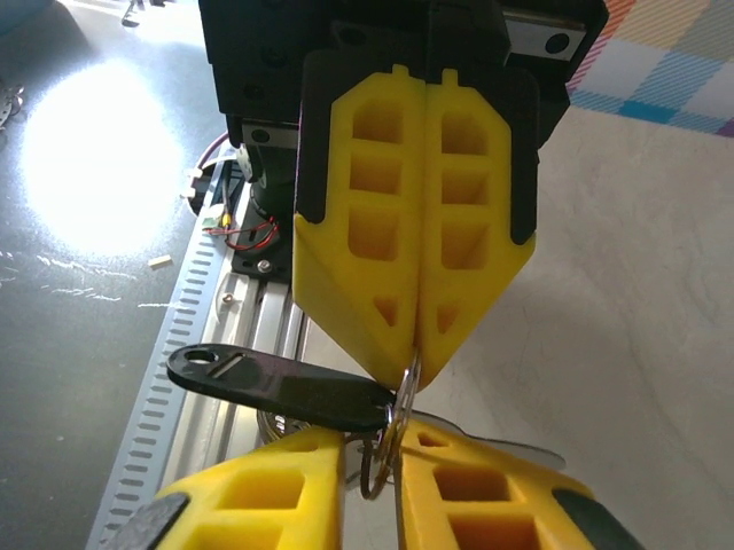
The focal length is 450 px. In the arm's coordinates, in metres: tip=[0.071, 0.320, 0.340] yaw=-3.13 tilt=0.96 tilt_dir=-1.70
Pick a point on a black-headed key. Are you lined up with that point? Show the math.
Black-headed key: at (275, 384)
Where the gripper would land if it went straight down: (368, 446)
Error right in the image ≈ -0.020 m
Error up in the image ≈ 0.011 m
Image right, in the arm's axes = (cos(yaw), sin(yaw)) = (cos(-3.13), sin(-3.13)) = (-1.000, -0.012)
Image up, in the arm's axes = (-sin(yaw), cos(yaw)) = (0.012, -1.000)
Move = error right · image right + error up · image up = -0.020 · (-1.000, -0.012) + 0.011 · (0.012, -1.000) = (0.020, -0.011) m
New position = tip + move = (0.071, 0.320) + (0.020, -0.011) = (0.091, 0.309) m
Distance to move = √(0.020² + (-0.011)²) = 0.023 m
Lined up (within 0.02 m)? 0.023 ≥ 0.02, so no
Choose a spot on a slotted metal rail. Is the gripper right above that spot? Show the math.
Slotted metal rail: at (229, 334)
Where the gripper would land if it went straight down: (368, 446)
Error right in the image ≈ -0.070 m
Error up in the image ≈ 0.143 m
Image right, in the arm's axes = (cos(yaw), sin(yaw)) = (cos(-3.13), sin(-3.13)) = (-1.000, -0.012)
Image up, in the arm's axes = (-sin(yaw), cos(yaw)) = (0.012, -1.000)
Move = error right · image right + error up · image up = -0.070 · (-1.000, -0.012) + 0.143 · (0.012, -1.000) = (0.072, -0.142) m
New position = tip + move = (0.071, 0.320) + (0.072, -0.142) = (0.143, 0.178) m
Distance to move = √(0.072² + (-0.142)²) = 0.159 m
Lined up (within 0.02 m)? 0.159 ≥ 0.02, so no
